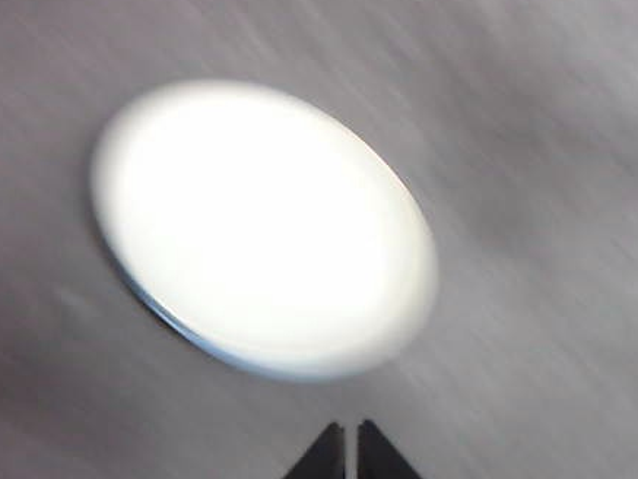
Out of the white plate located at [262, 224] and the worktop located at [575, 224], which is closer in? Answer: the white plate
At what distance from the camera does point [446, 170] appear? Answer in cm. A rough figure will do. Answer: 54 cm
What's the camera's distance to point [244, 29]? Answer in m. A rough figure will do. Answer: 0.55 m
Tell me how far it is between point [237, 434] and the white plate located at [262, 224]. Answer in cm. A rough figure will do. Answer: 14 cm
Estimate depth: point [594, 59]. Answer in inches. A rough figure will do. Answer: 27 in
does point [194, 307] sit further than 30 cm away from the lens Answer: yes
